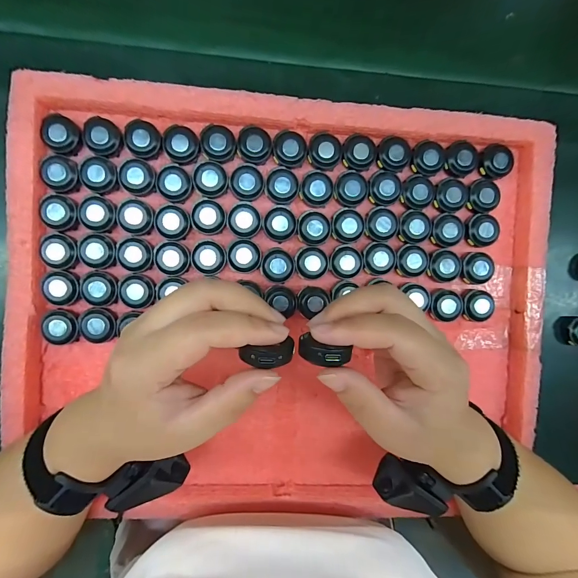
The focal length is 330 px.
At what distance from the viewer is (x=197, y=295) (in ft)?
0.548

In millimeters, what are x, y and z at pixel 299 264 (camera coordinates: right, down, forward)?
(9, -21, 289)

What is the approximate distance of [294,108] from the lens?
0.907 ft

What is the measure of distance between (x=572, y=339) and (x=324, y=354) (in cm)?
31.9

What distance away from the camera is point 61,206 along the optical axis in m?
0.266

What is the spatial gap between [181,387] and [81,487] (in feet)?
0.352

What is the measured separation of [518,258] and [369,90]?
0.214 meters

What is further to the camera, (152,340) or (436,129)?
(436,129)

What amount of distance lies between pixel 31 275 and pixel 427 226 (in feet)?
1.100

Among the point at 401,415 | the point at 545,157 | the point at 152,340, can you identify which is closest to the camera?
the point at 152,340

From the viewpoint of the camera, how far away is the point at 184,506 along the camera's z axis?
27.8cm

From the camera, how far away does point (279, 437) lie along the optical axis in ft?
0.989

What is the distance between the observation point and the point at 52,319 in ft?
0.885

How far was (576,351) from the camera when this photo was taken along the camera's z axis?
1.508ft

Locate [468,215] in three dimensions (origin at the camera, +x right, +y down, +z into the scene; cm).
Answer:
(16.5, -6.7, 30.8)

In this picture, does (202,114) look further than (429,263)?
No

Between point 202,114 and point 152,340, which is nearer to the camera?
point 152,340

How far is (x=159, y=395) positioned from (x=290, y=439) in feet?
0.592

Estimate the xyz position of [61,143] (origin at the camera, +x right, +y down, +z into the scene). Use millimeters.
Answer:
(-184, -117, 265)

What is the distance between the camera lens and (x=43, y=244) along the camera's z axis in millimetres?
266

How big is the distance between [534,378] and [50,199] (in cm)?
44.9

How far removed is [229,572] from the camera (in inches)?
8.24

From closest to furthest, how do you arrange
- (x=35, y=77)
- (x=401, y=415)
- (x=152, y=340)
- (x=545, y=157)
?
(x=152, y=340)
(x=401, y=415)
(x=35, y=77)
(x=545, y=157)
